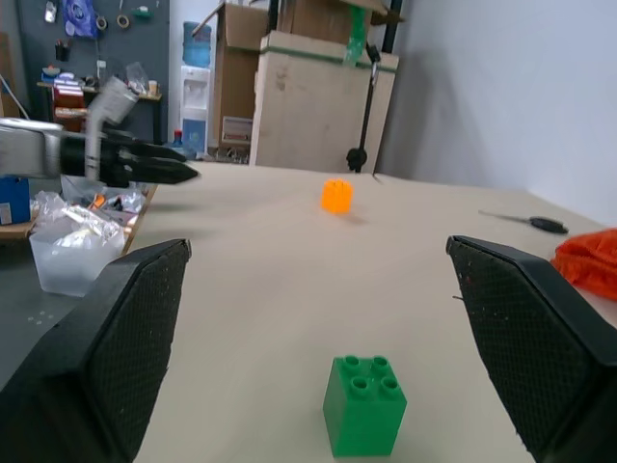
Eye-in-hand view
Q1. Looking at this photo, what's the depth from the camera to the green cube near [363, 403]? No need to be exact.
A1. 19 cm

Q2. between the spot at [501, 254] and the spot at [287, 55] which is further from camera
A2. The spot at [287, 55]

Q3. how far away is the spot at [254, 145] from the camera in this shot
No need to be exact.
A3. 129 cm

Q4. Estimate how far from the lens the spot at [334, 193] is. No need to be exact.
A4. 54 cm

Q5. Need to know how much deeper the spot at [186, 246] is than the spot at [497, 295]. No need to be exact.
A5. 2 cm

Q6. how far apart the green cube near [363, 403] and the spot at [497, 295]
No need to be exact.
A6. 13 cm

